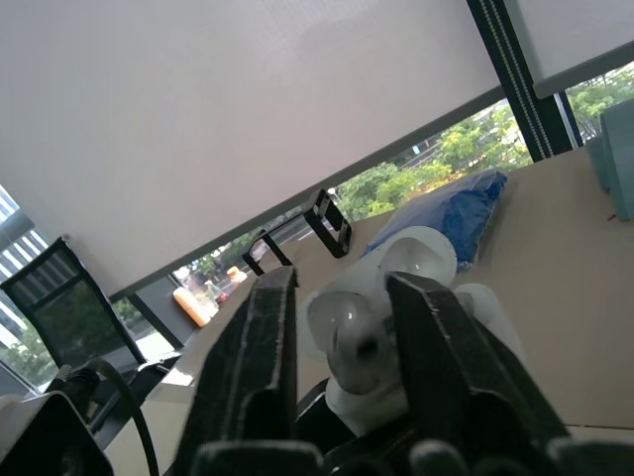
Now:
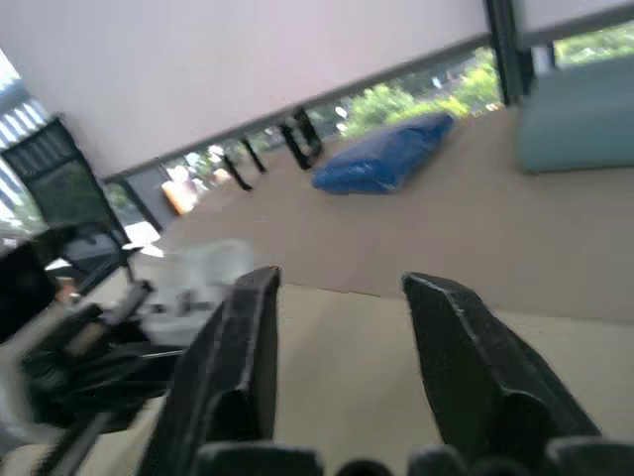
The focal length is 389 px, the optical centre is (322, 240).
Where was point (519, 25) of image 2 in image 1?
[534, 73]
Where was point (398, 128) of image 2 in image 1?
[448, 194]
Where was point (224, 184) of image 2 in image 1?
[244, 284]
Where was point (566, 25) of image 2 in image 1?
[585, 66]
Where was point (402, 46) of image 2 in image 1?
[411, 115]
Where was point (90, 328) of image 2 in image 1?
out of view
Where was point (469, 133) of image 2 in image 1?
[524, 187]
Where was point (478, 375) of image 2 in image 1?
on the gripper
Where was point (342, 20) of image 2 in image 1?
[344, 101]
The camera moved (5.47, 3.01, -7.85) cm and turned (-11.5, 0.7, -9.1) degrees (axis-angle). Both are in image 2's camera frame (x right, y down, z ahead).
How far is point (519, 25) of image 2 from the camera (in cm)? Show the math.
In image 1: (534, 73)
Lens distortion: small
With the camera's turn undone = (534, 73) rotated by (11.5, -0.7, 9.1) degrees = (583, 14)
Disparity in x = 583 - 519 = 64 px
Pixels from centre = 583 - 322 = 261 px
Depth = (focal length · move right - pixels from centre · move ahead) / disparity = (389 · 5.47 - 261 · (-7.85)) / 64 = (2127.83 - (-2048.85)) / 64 = 4176.68 / 64 = 65.3 cm
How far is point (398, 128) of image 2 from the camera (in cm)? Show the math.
In image 1: (448, 194)
Lens distortion: small
With the camera's turn undone = (448, 194) rotated by (11.5, -0.7, 9.1) degrees = (460, 134)
Disparity in x = 460 - 398 = 62 px
Pixels from centre = 460 - 322 = 138 px
Depth = (focal length · move right - pixels from centre · move ahead) / disparity = (389 · 5.47 - 138 · (-7.85)) / 62 = (2127.83 - (-1083.3)) / 62 = 3211.13 / 62 = 51.8 cm
